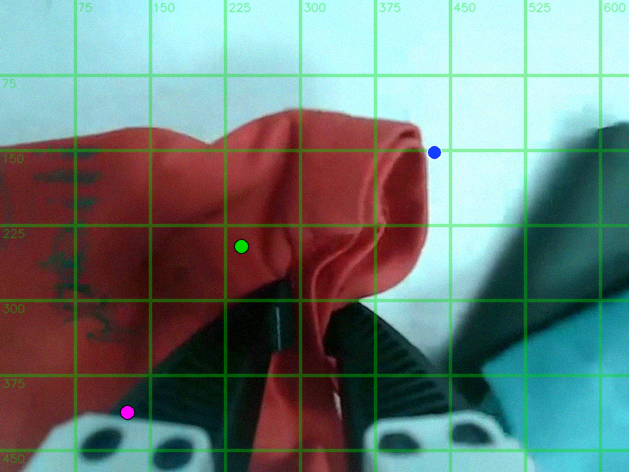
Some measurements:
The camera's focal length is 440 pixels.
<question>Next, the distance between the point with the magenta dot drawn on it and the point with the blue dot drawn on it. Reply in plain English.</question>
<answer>distance from the point with the magenta dot drawn on it to the point with the blue dot drawn on it is roughly 4.1 in</answer>
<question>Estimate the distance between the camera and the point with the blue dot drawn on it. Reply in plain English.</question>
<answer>In this image, the depth of the point with the blue dot drawn on it is roughly 5.2 in.</answer>
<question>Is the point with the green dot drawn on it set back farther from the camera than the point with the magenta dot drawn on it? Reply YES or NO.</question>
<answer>YES</answer>
